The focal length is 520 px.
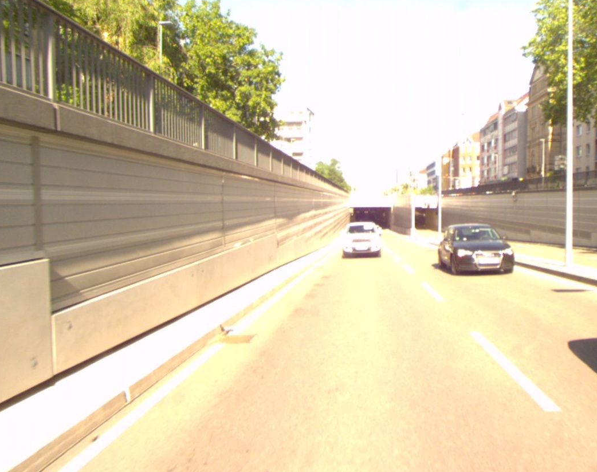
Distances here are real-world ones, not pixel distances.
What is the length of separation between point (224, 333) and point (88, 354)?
8.81 feet

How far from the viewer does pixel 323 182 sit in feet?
123

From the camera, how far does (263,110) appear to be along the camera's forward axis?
3651cm

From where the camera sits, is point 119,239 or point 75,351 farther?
point 119,239

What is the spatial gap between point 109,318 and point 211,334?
1981mm

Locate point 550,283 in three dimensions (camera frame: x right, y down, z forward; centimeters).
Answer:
(624, 116, 1215)

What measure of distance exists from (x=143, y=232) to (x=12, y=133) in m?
2.80

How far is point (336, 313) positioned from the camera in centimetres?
979

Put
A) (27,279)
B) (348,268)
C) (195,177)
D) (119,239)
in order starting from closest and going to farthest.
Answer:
(27,279) → (119,239) → (195,177) → (348,268)

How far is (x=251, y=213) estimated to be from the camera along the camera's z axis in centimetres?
1319

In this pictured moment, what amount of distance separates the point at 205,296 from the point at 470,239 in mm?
10484

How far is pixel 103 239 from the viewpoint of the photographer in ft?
19.5

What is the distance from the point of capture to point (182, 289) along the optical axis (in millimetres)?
8144

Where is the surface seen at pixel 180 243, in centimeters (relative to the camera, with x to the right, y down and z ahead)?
(-173, 11, 826)

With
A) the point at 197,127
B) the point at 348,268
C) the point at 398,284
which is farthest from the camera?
the point at 348,268

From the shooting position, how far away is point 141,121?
740cm

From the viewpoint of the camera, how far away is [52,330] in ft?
16.4

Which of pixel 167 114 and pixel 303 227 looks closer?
pixel 167 114

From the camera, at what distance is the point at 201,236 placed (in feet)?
30.5

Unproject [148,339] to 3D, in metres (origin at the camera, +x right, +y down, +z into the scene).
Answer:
(-1.84, 1.31, 6.97)

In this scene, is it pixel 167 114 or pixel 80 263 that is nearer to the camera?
pixel 80 263

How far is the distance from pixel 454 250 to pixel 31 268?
1219cm

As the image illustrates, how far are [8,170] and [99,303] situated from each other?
6.13 feet
